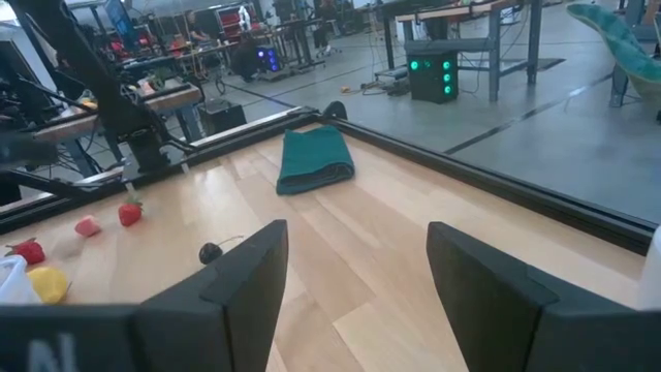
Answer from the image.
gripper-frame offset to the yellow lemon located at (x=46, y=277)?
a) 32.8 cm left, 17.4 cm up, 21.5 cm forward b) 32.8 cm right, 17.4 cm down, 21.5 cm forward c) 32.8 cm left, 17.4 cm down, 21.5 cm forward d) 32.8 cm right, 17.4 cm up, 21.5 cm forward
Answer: c
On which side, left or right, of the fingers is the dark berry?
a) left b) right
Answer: a
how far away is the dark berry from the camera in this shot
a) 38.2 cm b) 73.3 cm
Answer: a
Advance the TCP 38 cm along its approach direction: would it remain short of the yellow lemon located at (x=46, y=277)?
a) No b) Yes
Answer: a
